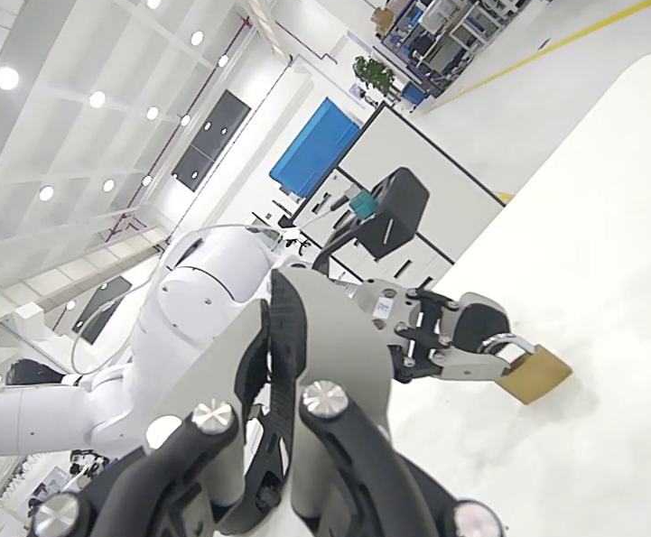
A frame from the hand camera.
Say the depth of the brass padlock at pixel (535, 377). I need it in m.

About 0.349 m

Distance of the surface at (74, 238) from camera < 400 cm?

No

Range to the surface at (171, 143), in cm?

About 612.3 cm

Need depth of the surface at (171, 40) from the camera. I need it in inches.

About 207.3 in

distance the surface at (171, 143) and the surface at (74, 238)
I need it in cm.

About 195.7 cm

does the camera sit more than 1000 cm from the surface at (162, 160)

No

